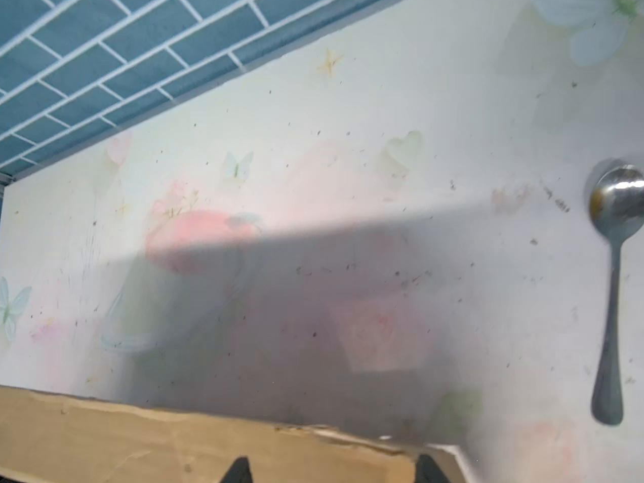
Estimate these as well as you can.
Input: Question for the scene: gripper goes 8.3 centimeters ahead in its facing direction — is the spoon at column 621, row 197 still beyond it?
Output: yes
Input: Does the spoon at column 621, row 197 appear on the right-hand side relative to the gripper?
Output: yes
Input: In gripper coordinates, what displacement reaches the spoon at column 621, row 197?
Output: 20.1 centimeters right / 2.9 centimeters up / 16.7 centimeters forward
